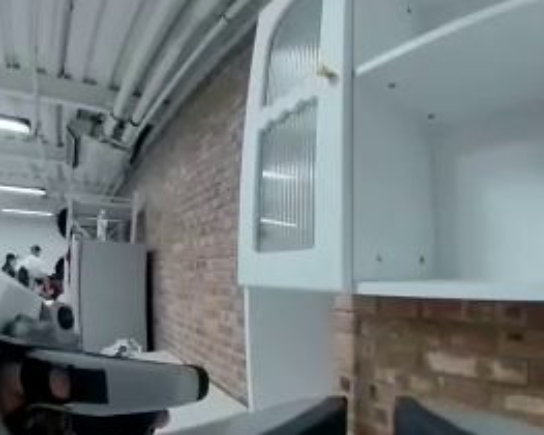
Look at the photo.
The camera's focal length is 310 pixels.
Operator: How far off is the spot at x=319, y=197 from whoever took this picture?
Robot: about 44.2 cm
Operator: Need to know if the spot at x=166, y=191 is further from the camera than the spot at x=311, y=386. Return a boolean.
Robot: true
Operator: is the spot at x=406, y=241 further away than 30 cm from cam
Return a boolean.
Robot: true
